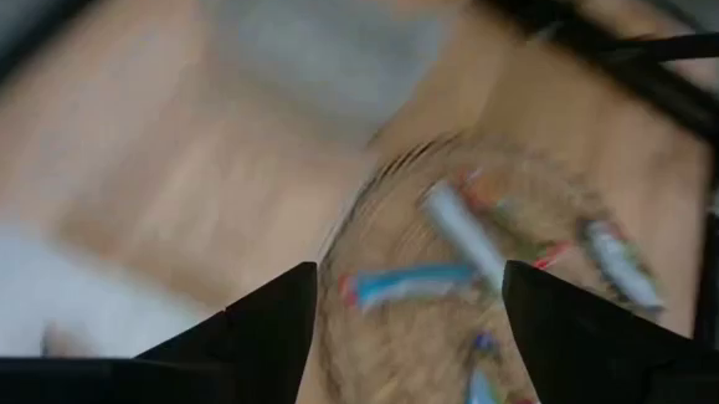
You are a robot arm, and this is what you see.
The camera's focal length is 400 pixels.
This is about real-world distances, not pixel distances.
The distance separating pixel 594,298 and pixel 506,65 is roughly 49.9 centimetres.
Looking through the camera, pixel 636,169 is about 51.8 centimetres away.
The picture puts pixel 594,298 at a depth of 7.9 centimetres.
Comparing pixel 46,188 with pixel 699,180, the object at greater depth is pixel 699,180.
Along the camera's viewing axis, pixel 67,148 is 33.6 centimetres out.
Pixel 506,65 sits 51.6 centimetres from the camera.
